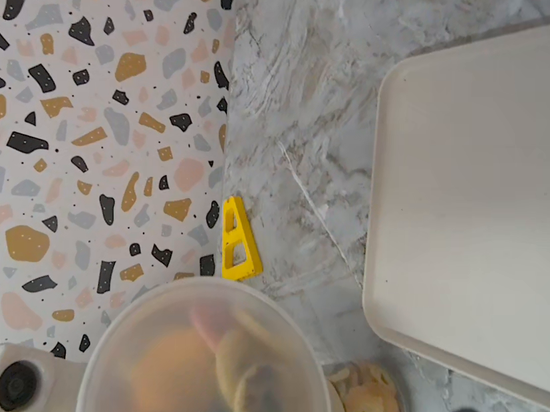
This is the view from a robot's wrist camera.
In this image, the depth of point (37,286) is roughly 0.687 m.
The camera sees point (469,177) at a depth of 0.420 m.
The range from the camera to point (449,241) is 0.432 m.
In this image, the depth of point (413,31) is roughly 0.475 m.
